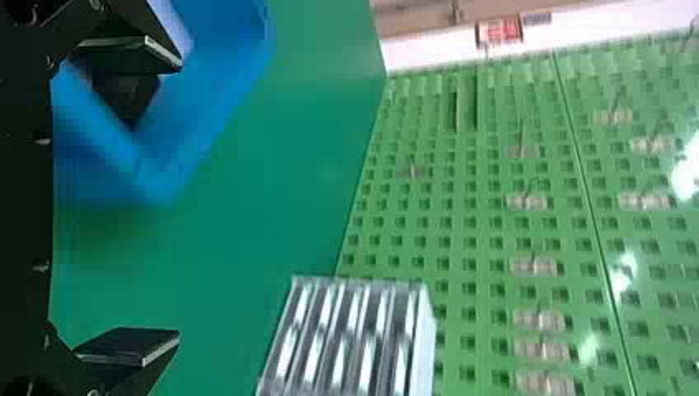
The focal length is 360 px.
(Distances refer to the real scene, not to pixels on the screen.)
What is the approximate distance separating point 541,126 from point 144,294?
87.7 centimetres

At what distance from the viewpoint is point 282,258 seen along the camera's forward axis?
0.567 m

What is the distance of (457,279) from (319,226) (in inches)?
11.06

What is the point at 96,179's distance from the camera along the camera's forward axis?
0.225 meters

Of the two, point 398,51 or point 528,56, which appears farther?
point 398,51

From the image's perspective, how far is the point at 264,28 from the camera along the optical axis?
35.1 cm

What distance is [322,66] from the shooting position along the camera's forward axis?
0.724 m

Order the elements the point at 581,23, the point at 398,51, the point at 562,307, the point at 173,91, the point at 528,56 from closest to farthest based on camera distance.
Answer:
the point at 173,91, the point at 562,307, the point at 528,56, the point at 581,23, the point at 398,51

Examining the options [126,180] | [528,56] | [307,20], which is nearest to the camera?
[126,180]

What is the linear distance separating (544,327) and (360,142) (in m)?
0.581

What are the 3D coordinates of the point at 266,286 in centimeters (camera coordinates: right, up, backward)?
(-12.4, -12.4, -52.1)

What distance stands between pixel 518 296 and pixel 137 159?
0.614 m

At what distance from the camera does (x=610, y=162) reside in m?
0.735

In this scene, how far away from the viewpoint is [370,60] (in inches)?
40.65

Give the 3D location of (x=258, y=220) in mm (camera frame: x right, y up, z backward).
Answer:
(-132, -27, -506)

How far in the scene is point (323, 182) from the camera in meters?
0.714

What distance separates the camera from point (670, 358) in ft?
1.658

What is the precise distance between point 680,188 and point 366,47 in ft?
2.578

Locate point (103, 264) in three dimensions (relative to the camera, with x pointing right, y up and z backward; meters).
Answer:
(-0.212, -0.054, -0.301)

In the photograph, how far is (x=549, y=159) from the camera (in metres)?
0.784

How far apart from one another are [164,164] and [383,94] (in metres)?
0.963

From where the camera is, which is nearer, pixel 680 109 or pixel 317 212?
pixel 317 212

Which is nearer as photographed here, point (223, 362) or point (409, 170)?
point (223, 362)
